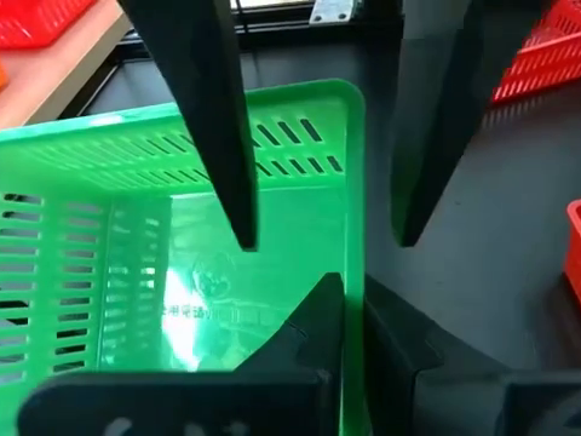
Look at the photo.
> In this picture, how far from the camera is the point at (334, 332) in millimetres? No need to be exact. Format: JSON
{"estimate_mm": 71}
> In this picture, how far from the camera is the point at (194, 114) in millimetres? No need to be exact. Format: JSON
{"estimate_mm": 83}
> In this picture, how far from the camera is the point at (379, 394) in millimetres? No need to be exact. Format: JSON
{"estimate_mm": 75}
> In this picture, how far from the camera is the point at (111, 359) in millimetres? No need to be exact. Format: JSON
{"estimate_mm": 183}
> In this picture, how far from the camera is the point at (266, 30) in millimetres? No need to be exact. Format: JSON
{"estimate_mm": 493}
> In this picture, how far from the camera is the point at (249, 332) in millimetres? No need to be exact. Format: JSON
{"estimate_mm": 165}
